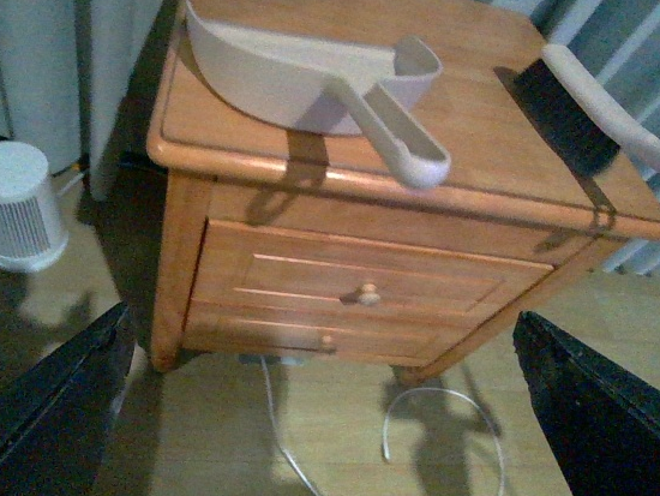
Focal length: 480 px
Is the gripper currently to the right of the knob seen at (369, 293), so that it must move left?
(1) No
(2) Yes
(1) No
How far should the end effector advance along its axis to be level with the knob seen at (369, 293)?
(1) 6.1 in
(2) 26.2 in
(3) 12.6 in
(3) 12.6 in
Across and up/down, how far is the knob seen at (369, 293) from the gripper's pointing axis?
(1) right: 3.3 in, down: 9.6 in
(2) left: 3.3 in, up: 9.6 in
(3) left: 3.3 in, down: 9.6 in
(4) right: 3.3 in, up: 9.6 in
(1) right: 3.3 in, down: 9.6 in
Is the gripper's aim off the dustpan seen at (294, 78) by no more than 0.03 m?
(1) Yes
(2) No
(1) Yes
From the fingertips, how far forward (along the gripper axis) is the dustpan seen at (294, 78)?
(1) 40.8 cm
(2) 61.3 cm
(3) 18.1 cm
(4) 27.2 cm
(4) 27.2 cm
